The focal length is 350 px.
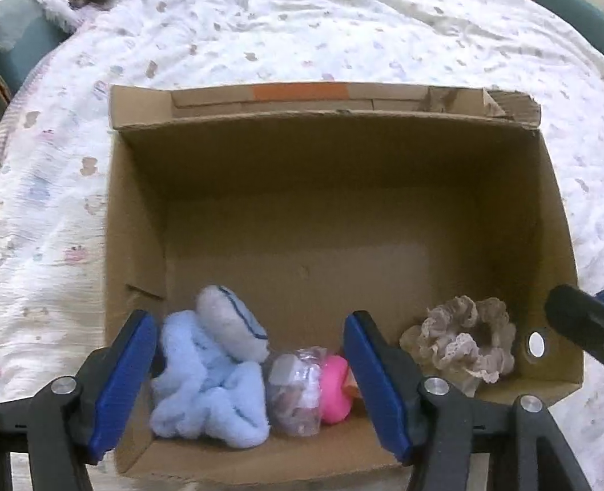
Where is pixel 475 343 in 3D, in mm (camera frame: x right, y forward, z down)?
(122, 217, 68)

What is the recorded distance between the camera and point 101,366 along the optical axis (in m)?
0.078

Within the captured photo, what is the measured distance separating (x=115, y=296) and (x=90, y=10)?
2.114 feet

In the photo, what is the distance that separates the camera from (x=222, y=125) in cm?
17.4

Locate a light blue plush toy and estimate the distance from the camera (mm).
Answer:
(206,385), 186 mm

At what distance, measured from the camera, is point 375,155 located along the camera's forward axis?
228mm

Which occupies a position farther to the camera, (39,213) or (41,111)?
(41,111)

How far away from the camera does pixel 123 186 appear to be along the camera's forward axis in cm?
16.8

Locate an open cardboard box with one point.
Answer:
[334,200]

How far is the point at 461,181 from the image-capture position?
0.284 meters

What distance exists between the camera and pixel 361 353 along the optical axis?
0.338ft

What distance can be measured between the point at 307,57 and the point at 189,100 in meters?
0.267

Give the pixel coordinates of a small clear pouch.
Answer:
(297,394)

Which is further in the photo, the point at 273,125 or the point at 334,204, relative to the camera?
the point at 334,204

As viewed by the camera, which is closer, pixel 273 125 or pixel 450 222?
pixel 273 125

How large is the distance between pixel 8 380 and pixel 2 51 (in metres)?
0.396

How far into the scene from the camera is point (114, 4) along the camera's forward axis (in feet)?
1.719

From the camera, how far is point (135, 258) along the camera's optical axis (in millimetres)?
184

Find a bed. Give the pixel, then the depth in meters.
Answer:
(369, 23), 0.604 meters

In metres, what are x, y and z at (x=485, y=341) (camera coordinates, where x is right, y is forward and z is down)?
(0.141, 0.235, 0.074)

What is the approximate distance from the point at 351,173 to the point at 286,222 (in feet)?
0.204
